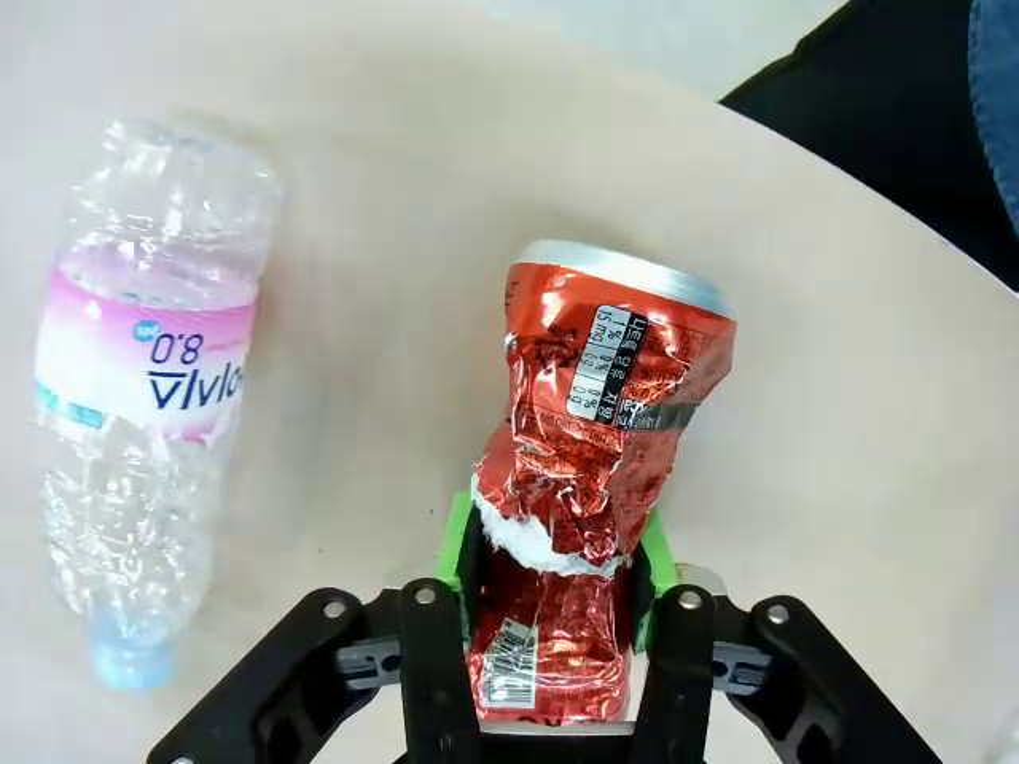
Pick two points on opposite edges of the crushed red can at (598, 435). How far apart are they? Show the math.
Physical size ≈ 6.8 cm
Opposite edges: (575, 573), (630, 256)
Size in the image = √((630 − 575)² + (573 − 256)²) = 322 px
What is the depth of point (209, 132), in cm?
13.8
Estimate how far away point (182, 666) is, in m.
0.19
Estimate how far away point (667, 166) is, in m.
0.14
